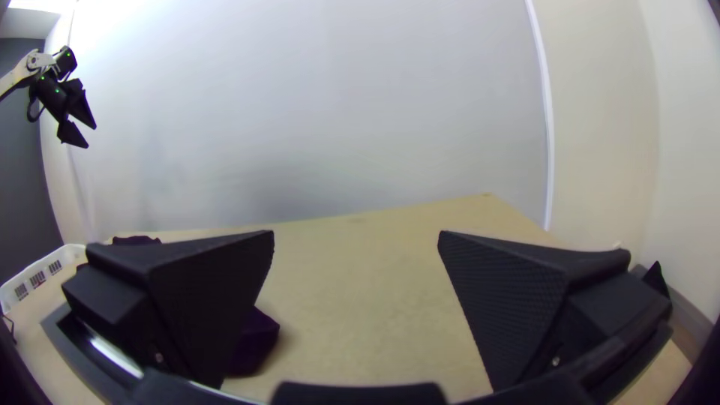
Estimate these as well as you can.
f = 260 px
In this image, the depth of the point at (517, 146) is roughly 61.9 cm.
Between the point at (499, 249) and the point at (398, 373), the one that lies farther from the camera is the point at (398, 373).
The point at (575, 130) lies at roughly 50.7 cm from the camera.
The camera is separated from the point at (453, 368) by 16.1 cm.
